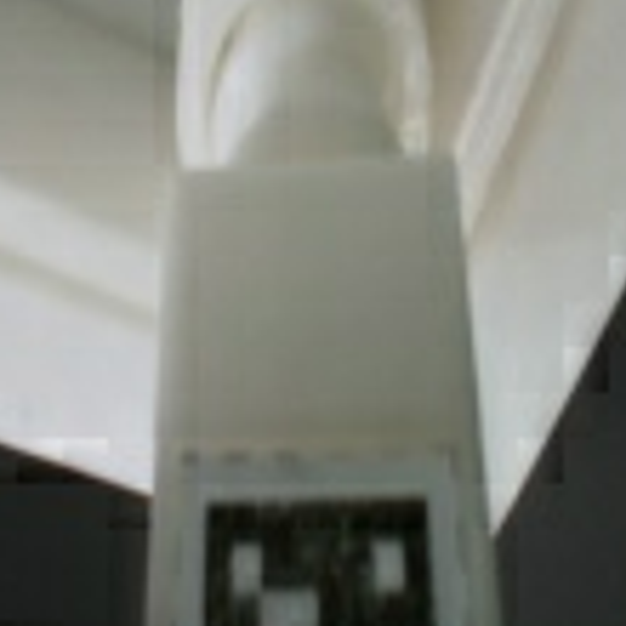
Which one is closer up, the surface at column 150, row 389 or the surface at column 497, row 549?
The surface at column 150, row 389 is nearer.
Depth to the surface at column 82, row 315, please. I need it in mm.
About 125 mm.
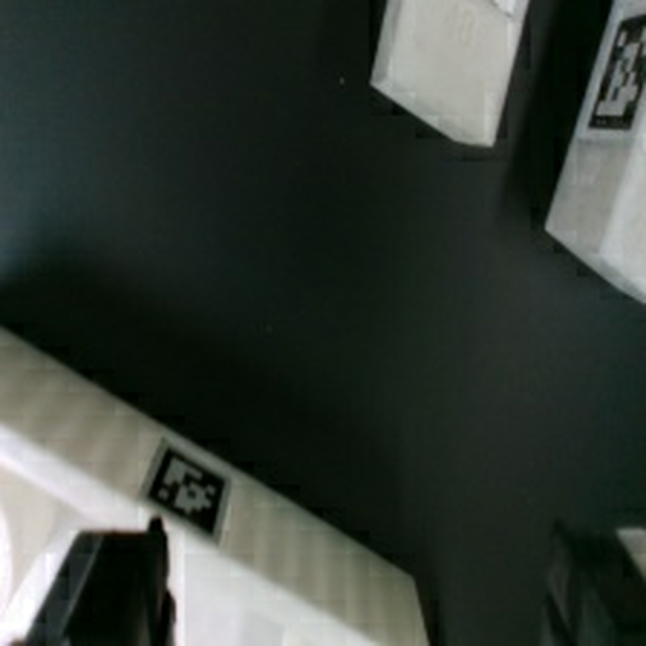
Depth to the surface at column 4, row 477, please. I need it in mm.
About 130 mm.
